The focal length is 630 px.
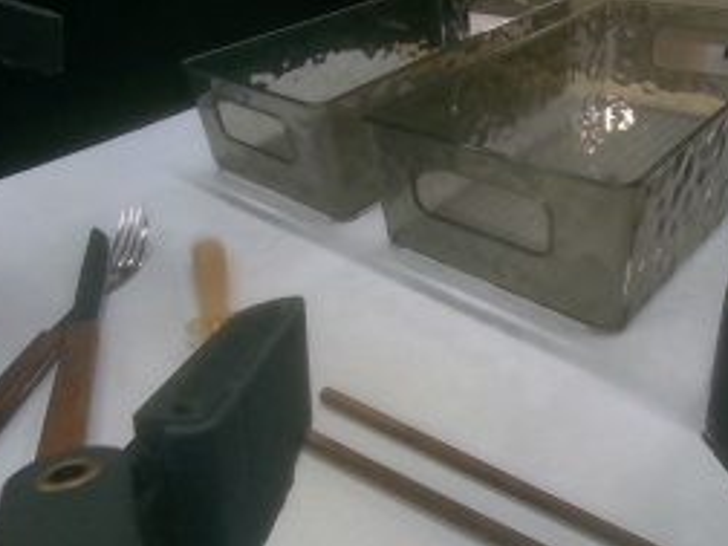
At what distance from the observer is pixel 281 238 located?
0.39m

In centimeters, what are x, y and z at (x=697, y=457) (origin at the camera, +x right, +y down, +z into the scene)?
(12.1, 6.7, 21.2)

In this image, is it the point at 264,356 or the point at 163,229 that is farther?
the point at 163,229

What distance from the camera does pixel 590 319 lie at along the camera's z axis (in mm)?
273

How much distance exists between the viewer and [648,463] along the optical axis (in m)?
0.21

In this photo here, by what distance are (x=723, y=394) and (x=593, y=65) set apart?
433 millimetres

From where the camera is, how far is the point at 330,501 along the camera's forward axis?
0.23 metres

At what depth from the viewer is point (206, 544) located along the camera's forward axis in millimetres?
68

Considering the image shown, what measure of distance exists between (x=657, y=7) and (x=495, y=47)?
0.12 m

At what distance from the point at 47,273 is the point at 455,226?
0.814ft

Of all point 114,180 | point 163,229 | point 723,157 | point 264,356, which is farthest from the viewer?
point 114,180

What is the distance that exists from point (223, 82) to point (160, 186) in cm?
10.4

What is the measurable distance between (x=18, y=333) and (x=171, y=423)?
327 millimetres

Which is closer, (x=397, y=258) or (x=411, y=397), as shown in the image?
(x=411, y=397)

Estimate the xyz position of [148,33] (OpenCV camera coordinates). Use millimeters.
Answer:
(-221, -249, 699)

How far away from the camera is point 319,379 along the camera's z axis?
0.28 meters

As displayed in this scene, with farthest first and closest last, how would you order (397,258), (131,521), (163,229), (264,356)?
(163,229), (397,258), (264,356), (131,521)

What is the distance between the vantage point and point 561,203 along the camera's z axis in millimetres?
251

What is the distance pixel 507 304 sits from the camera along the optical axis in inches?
11.87

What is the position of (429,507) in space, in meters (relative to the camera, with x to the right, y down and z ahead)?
(0.023, 0.083, 0.218)

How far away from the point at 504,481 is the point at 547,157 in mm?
258

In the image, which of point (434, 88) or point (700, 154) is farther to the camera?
point (434, 88)

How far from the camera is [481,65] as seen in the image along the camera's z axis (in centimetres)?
37.6
